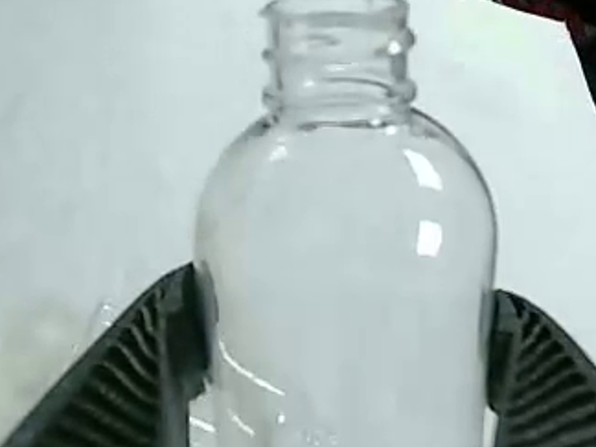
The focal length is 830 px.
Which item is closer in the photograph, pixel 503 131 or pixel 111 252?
pixel 111 252

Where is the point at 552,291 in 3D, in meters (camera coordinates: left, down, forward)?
(-0.146, 0.039, 0.466)

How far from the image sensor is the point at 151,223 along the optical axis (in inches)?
15.14

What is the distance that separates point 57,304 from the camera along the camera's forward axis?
349mm

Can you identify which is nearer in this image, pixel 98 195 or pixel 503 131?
pixel 98 195

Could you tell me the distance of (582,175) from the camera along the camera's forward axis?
529mm

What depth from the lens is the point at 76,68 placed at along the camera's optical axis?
0.408 metres

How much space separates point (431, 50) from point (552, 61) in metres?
0.112

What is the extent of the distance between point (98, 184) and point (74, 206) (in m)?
0.016

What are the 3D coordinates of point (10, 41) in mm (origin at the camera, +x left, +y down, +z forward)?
(134, -86, 401)

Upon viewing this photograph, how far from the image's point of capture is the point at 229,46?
1.494 feet

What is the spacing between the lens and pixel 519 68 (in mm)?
560

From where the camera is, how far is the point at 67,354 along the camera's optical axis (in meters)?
0.340

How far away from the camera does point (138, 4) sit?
1.458 feet

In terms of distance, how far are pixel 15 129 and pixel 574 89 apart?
1.253 feet

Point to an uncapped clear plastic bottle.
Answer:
(339, 107)

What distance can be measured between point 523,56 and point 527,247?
0.165 meters
